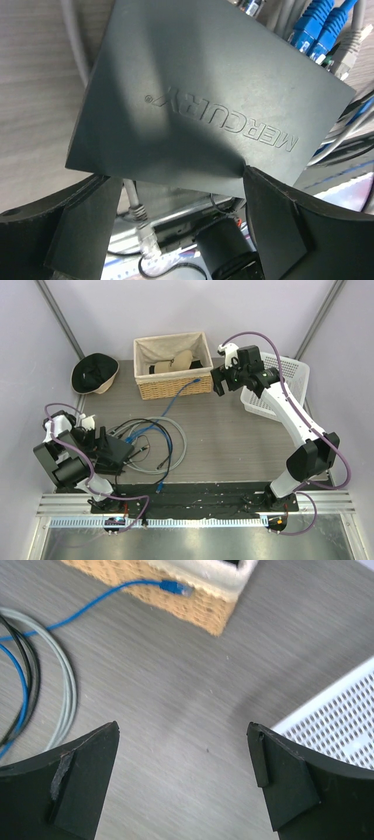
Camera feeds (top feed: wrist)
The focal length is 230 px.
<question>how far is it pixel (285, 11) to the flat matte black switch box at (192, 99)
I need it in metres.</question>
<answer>0.089 metres.</answer>
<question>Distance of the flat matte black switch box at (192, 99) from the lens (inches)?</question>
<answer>4.5 inches.</answer>
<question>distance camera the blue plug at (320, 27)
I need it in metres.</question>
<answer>0.137 metres.</answer>
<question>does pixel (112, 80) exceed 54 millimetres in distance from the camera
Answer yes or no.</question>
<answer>Yes.</answer>
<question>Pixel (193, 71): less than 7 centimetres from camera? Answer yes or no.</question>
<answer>No.</answer>
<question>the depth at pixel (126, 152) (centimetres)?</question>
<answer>11.6 centimetres.</answer>
